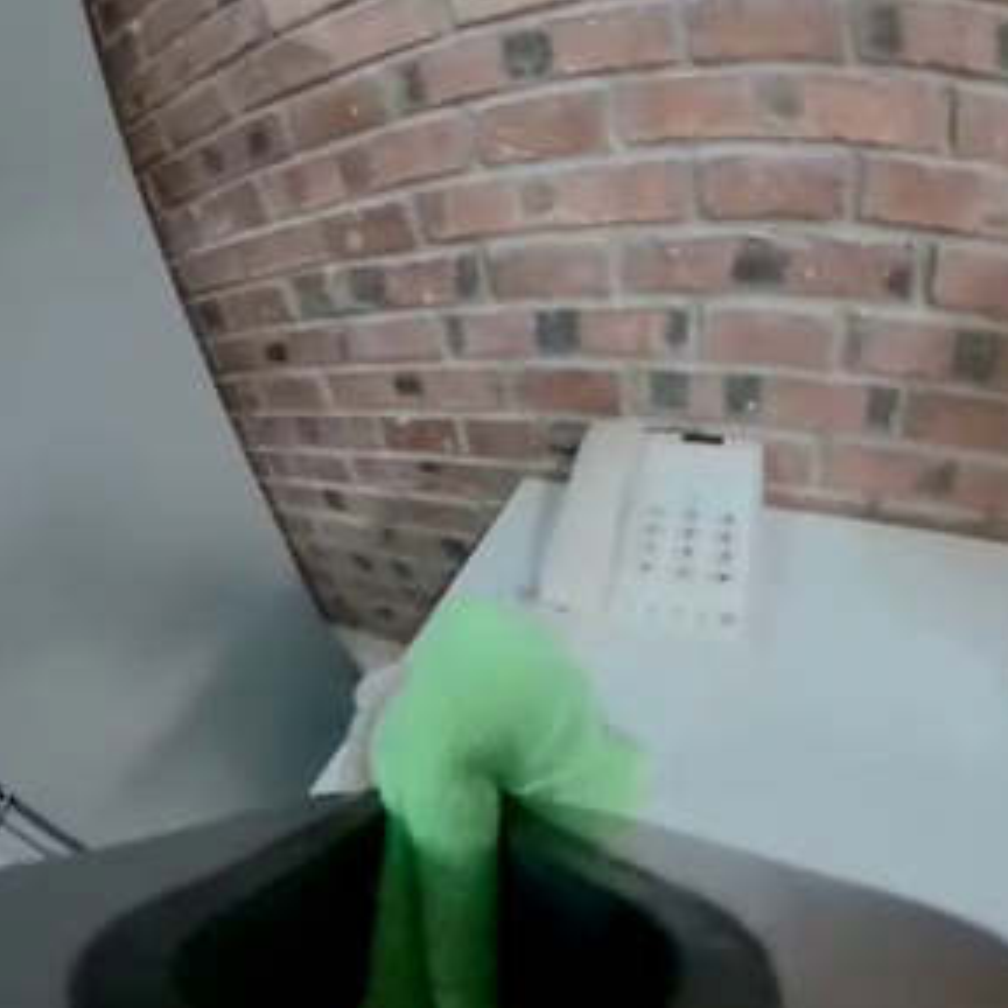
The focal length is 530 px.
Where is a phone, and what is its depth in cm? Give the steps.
Position in the image: (656, 530)
Edge pixels: (561, 513), (759, 541)
Size in pixels = sqrt((759 - 561)**2 + (541 - 513)**2) = 200 px
Real size ~ 15.8 cm
Depth = focal length * real size / size in pixels = 530 * 15.8 / 200 = 41.9 cm
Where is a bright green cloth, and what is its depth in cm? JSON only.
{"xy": [491, 719], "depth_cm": 9.7}
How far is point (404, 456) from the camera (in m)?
0.658
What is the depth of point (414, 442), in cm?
63.6
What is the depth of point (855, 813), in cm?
26.9
